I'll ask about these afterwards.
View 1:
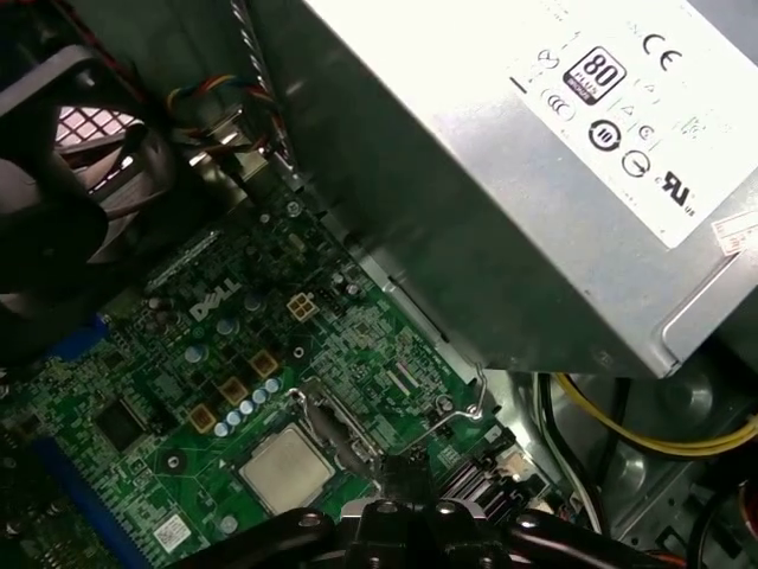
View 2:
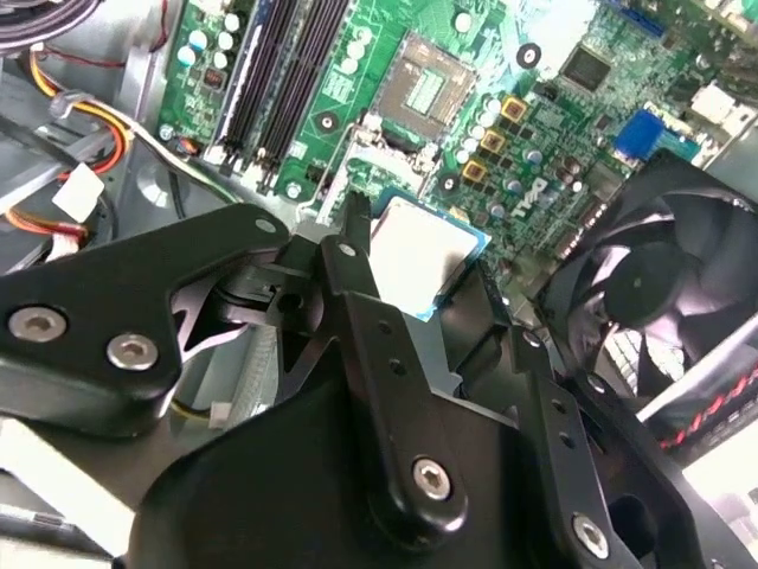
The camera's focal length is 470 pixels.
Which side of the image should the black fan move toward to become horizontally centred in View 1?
Right.
